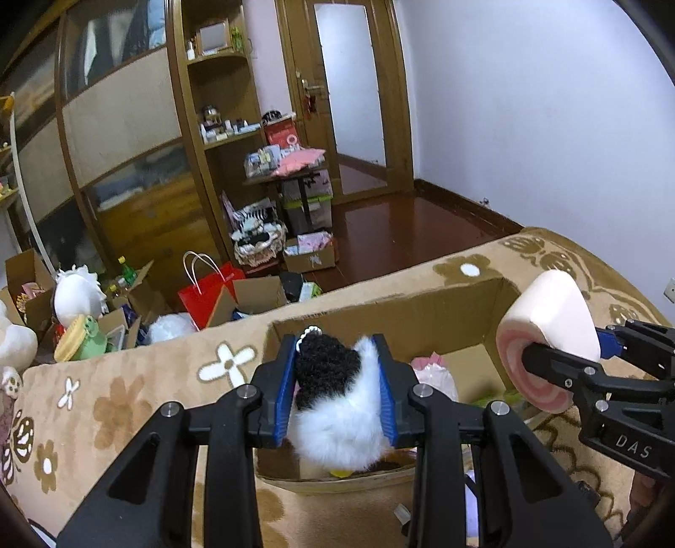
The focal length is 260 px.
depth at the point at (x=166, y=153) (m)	0.960
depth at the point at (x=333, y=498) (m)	0.176
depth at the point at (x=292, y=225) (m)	1.497
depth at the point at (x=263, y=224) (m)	1.205
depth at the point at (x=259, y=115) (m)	1.158
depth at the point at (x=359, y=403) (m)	0.088
